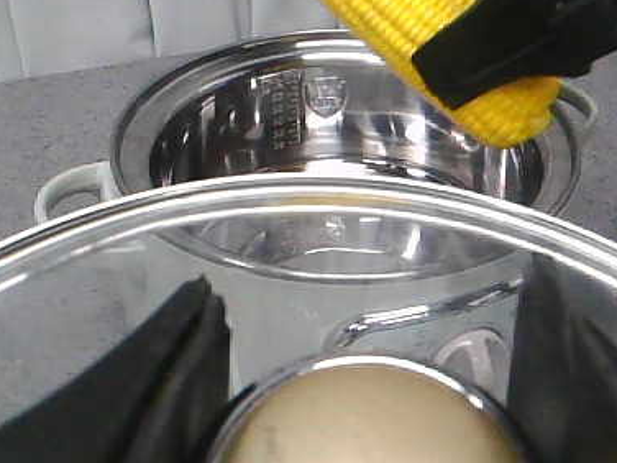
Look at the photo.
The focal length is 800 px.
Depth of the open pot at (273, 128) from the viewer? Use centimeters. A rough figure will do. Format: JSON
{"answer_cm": 50}
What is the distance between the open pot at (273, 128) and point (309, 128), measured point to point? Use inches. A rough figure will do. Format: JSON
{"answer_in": 1}
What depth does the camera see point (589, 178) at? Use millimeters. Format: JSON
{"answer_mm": 609}
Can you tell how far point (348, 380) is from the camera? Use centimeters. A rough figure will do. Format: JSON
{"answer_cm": 10}
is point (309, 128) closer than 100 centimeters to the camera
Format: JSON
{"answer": true}
